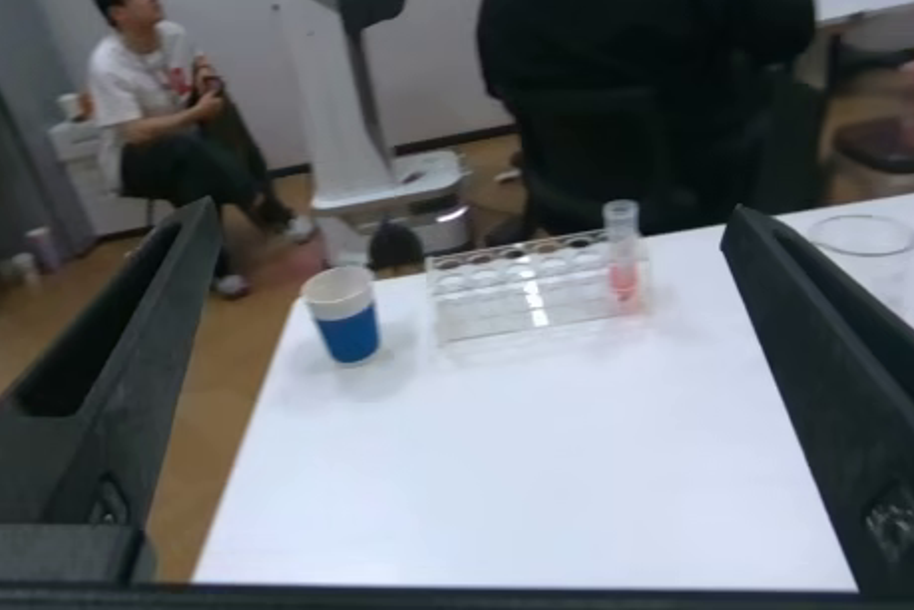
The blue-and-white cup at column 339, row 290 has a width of 6.3 cm.
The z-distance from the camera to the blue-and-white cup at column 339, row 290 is 71.6 cm.
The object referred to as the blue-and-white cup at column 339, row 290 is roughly 10.3 cm long.
